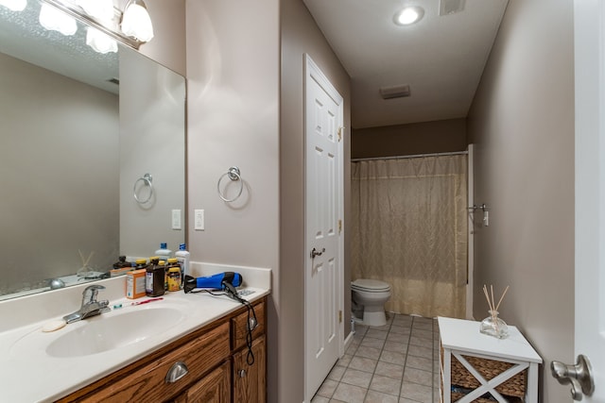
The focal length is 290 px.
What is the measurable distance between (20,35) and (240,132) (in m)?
0.88

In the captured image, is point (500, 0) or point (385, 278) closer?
point (500, 0)

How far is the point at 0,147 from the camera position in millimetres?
1000

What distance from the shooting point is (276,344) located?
1.44 metres

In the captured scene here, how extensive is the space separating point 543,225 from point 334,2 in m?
1.60

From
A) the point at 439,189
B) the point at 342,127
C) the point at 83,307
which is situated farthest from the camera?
the point at 439,189

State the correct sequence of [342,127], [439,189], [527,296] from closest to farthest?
1. [527,296]
2. [342,127]
3. [439,189]

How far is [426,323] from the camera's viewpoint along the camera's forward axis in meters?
3.16

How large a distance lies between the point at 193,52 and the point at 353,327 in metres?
2.66

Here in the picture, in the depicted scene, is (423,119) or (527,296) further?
(423,119)

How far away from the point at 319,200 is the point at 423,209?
196cm

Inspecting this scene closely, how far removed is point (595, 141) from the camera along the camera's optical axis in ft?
1.73

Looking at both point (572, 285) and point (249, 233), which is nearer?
point (572, 285)

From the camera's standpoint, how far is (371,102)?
3.26 m

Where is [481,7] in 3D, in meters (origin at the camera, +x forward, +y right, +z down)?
(1.74, 1.08, -1.17)

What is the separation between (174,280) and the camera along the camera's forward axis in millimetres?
1438

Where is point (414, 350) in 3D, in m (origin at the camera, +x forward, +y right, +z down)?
(2.52, 0.97, 1.29)

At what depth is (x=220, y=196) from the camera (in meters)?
1.57

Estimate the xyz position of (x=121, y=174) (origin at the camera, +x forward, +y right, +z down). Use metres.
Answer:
(1.40, -0.87, -0.13)

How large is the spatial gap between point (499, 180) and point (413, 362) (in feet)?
5.04

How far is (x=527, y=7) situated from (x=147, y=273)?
2160 millimetres

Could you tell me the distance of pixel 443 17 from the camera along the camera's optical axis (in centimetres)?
185

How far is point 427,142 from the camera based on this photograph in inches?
153
